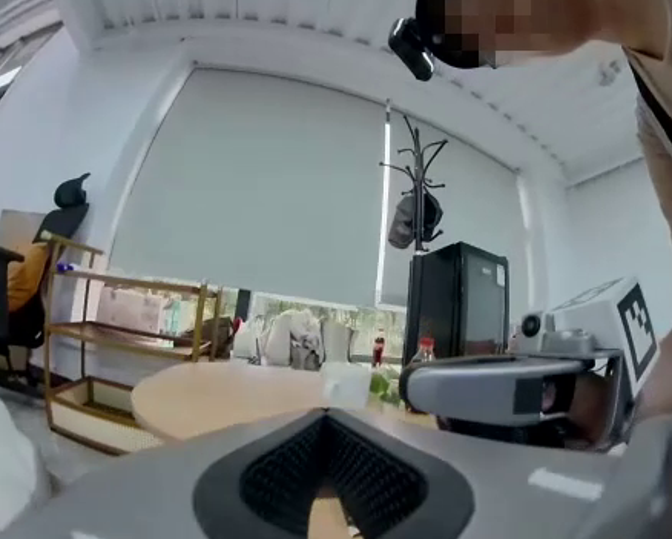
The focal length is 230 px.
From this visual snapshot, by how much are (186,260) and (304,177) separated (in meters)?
0.98

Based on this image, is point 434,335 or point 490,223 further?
point 490,223

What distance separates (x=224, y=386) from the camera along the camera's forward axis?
1.580 feet

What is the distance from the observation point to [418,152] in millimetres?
1240

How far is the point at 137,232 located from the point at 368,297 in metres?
1.63

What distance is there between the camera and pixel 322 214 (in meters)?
1.61

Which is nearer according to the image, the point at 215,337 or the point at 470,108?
the point at 215,337

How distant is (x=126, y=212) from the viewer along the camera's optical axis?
124.5cm

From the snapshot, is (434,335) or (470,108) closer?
(434,335)

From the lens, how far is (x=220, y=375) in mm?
555

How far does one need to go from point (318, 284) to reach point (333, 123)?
53.69 inches

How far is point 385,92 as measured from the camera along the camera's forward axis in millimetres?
1942

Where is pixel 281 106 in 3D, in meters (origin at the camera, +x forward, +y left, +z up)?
(1.721, 0.435, 1.360)

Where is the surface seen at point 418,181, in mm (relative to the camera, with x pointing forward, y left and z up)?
(1182, -434, 470)

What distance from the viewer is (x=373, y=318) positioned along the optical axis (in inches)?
65.87

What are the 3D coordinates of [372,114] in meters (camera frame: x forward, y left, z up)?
(1.953, -0.334, 1.429)

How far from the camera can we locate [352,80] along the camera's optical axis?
6.102ft

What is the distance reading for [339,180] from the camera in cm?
170.3

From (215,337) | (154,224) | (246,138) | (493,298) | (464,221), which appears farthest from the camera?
(464,221)

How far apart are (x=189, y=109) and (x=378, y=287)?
205.3 cm

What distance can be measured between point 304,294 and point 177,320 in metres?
0.78

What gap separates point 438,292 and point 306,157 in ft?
4.34

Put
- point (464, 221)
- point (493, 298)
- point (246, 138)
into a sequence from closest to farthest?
point (493, 298), point (246, 138), point (464, 221)
